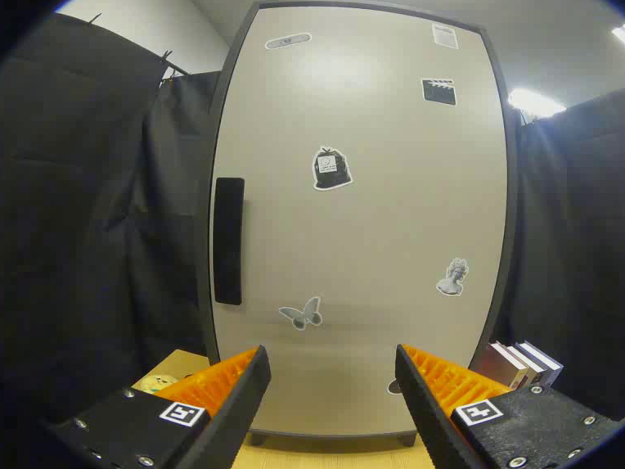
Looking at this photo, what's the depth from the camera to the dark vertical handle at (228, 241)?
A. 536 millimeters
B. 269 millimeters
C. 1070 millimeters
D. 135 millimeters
B
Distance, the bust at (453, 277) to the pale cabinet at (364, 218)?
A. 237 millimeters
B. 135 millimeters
B
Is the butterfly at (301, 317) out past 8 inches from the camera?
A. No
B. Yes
B
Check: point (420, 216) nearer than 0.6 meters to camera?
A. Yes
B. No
A
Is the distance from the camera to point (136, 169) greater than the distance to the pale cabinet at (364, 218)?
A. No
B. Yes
B
